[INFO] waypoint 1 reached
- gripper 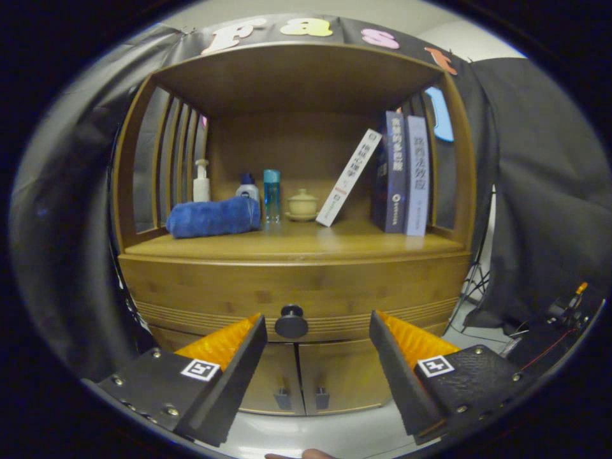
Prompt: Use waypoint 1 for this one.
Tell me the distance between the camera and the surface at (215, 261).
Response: Roughly 23.8 cm.

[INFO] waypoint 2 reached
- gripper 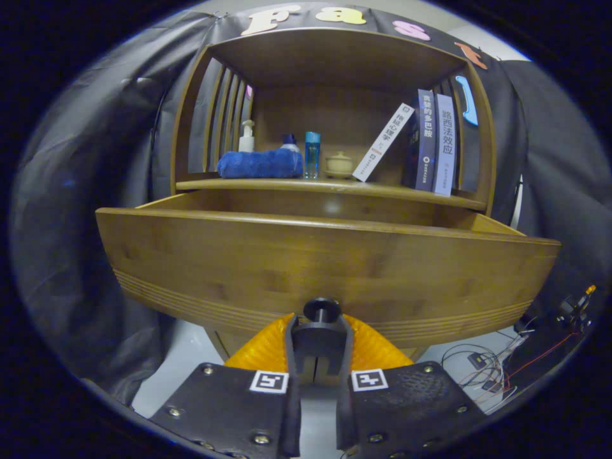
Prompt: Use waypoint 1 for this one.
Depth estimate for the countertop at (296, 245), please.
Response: 28.5 cm or so.

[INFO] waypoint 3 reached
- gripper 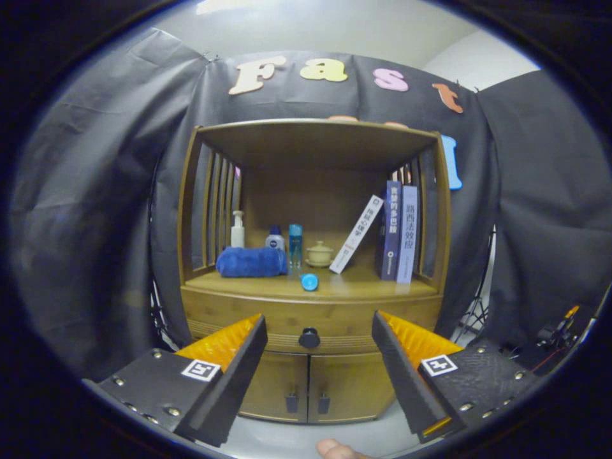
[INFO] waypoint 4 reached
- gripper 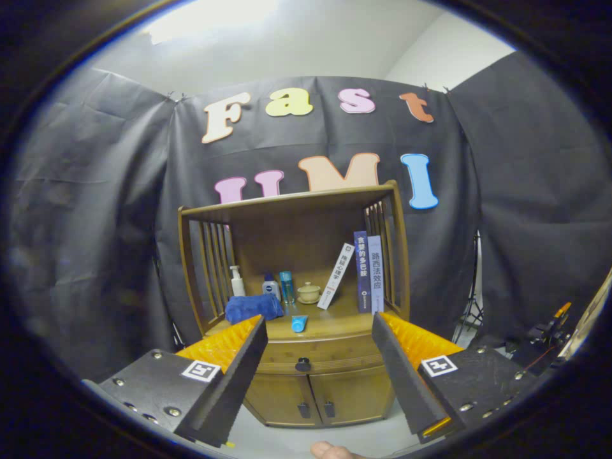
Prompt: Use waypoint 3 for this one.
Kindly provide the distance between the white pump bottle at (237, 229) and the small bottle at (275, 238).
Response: approx 12.3 cm

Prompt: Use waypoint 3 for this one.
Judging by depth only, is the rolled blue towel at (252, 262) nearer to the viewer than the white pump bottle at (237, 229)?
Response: yes

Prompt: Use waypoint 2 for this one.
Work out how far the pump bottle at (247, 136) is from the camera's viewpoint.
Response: About 50.7 cm.

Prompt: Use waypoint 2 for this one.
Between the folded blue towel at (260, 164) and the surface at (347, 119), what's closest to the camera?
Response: Going with the folded blue towel at (260, 164).

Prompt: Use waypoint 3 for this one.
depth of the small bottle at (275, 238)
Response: Maybe 65.6 cm.

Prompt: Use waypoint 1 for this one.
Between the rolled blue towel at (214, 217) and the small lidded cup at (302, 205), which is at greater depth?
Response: The small lidded cup lies farther out.

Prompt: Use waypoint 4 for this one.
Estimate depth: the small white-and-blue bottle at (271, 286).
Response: About 73.8 cm.

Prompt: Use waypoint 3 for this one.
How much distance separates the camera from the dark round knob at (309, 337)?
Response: Maybe 32.3 cm.

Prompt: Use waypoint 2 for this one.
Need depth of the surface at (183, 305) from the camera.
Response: 17.3 cm, roughly.

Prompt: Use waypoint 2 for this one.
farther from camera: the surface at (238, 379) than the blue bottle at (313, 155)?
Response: no

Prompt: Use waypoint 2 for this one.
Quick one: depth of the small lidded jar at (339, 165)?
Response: Roughly 49.9 cm.

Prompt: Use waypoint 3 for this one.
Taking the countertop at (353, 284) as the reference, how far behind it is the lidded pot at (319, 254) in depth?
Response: About 16.6 cm.

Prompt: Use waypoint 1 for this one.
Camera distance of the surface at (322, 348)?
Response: The depth is 26.3 cm.

